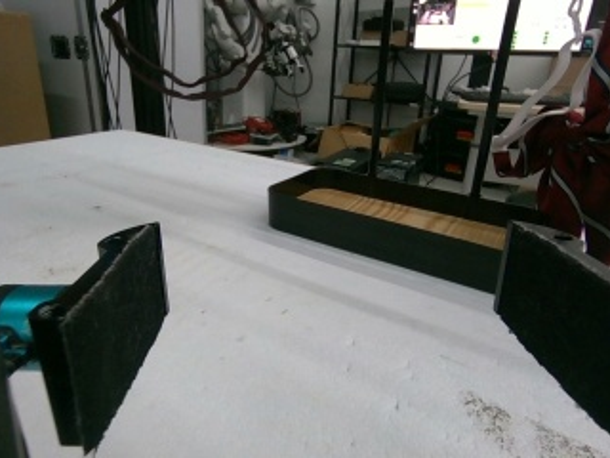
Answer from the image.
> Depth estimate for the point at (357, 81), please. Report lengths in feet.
10.4 ft
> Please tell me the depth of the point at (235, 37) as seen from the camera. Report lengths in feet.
8.2 ft
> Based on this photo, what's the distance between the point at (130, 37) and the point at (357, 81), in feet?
7.0 ft
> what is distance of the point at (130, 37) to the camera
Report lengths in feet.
4.3 ft
